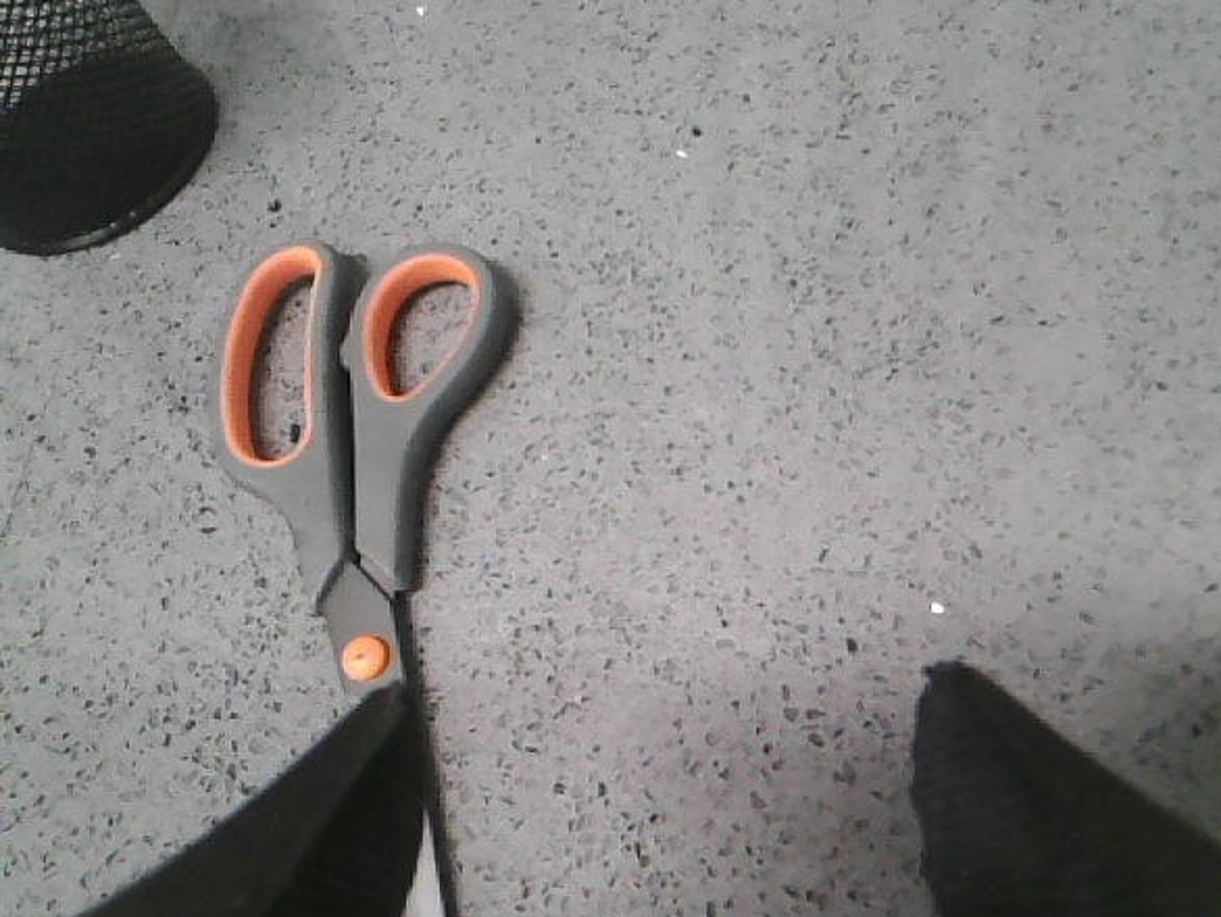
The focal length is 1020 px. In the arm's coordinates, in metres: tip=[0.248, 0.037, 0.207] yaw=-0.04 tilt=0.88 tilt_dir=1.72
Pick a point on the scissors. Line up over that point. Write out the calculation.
Scissors: pixel (349, 486)
Where the gripper would land: (791, 862)
Offset right in the picture ≈ -0.097 m
Offset up in the picture ≈ 0.088 m
Picture right, in the arm's axes = (cos(yaw), sin(yaw)) = (cos(-0.04), sin(-0.04)) = (0.999, -0.040)
Picture up, in the arm's axes = (-sin(yaw), cos(yaw)) = (0.040, 0.999)
Move = offset right * picture right + offset up * picture up = -0.097 * (0.999, -0.040) + 0.088 * (0.040, 0.999) = (-0.093, 0.092) m
Target = tip + move = (0.248, 0.037) + (-0.093, 0.092) = (0.155, 0.129) m
Length of the move = sqrt((-0.093)^2 + 0.092^2) = 0.131 m
Already lined up (within 0.02 m)? 0.131 >= 0.02, so no
